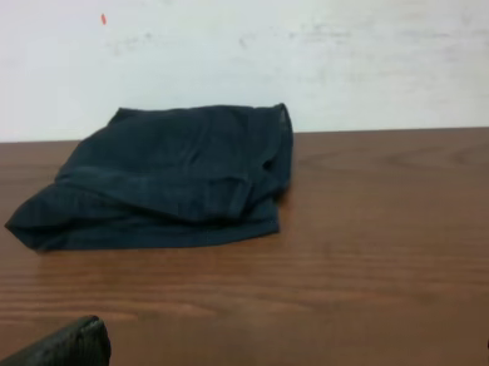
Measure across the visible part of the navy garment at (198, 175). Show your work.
Physical size ≈ 23.4 cm
Edges: (55, 179), (290, 174)
Apparent size = √((290 − 55)² + (179 − 174)²) = 235 px
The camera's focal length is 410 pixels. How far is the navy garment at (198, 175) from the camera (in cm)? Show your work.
Distance from the camera = focal length × physical size ÷ apparent size = 410 × 23.4 ÷ 235 = 40.8 cm
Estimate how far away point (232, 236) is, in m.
0.391
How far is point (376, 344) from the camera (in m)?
0.292
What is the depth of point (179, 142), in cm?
49.5
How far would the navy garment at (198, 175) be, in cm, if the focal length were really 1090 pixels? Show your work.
Distance from the camera = focal length × physical size ÷ apparent size = 1090 × 23.4 ÷ 235 = 108.5 cm
